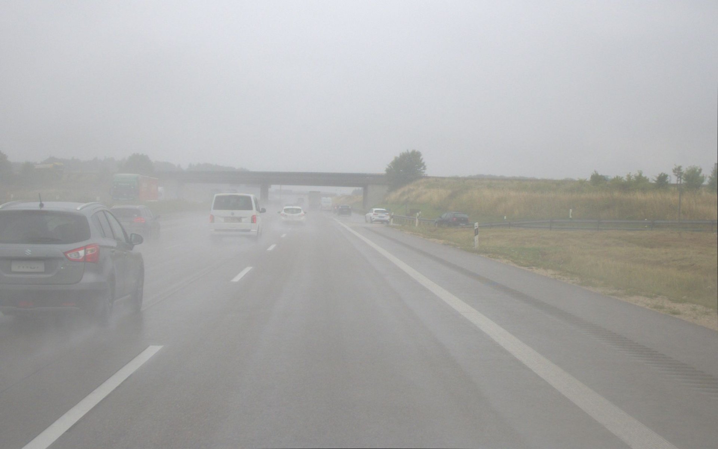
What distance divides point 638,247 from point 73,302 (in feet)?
109

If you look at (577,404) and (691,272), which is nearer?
(577,404)

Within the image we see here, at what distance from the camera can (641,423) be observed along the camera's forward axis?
9.01 meters

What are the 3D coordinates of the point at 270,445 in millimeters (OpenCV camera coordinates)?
(-543, 1410, 8056)

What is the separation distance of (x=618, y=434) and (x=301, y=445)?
222 cm

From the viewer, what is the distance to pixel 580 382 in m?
11.0

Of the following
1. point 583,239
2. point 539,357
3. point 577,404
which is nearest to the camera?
point 577,404

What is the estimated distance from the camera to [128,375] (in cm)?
1115

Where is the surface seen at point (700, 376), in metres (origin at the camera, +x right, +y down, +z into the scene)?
(3.09, 1.39, 11.50)

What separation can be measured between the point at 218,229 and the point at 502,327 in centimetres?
3247

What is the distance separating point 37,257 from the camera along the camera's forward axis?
1341 cm

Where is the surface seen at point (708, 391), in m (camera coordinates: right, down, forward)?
(2.89, 1.40, 10.53)

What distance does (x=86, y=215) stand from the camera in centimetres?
1360

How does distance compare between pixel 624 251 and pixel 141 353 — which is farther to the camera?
pixel 624 251

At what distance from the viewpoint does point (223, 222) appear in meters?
47.6

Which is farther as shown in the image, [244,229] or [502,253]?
[244,229]

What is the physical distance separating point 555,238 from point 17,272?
4343 centimetres

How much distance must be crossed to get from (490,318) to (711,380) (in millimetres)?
5880

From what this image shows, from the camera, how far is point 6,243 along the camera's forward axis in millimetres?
13447

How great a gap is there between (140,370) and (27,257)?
8.45 ft

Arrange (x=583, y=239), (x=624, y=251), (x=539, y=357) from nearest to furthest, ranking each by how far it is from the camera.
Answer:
(x=539, y=357), (x=624, y=251), (x=583, y=239)

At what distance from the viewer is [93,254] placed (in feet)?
44.5

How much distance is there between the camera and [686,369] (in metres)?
12.0
